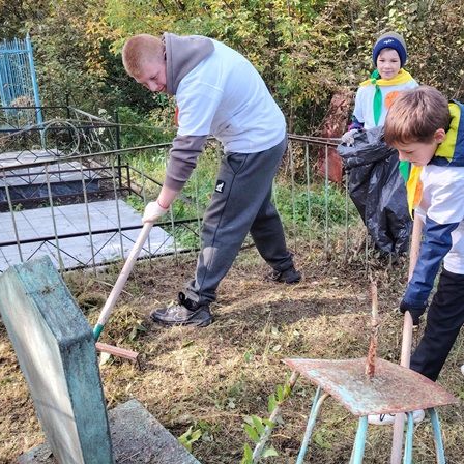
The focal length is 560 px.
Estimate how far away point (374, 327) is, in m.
1.437
